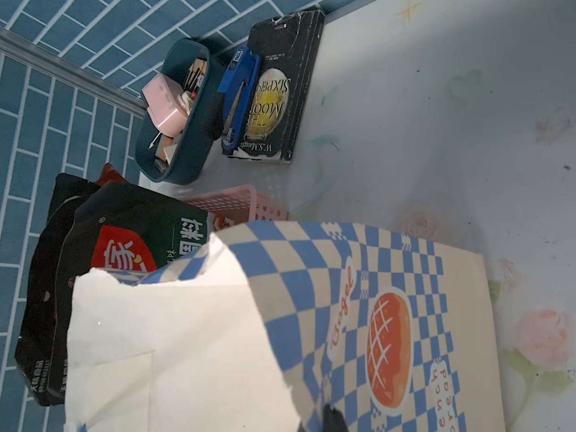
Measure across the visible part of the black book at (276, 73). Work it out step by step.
Real span ≈ 22.2 cm
Opposite edges: (258, 160), (289, 15)
Span in pixels = √((289 − 258)² + (160 − 15)²) = 148 px
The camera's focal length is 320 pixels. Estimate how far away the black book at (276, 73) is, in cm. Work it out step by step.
Depth = focal length × real span / span in pixels = 320 × 22.2 / 148 = 48.0 cm
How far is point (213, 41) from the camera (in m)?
0.593
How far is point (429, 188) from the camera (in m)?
0.366
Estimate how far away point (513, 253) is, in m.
0.312
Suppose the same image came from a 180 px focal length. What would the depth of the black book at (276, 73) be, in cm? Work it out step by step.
Depth = focal length × real span / span in pixels = 180 × 22.2 / 148 = 27.0 cm
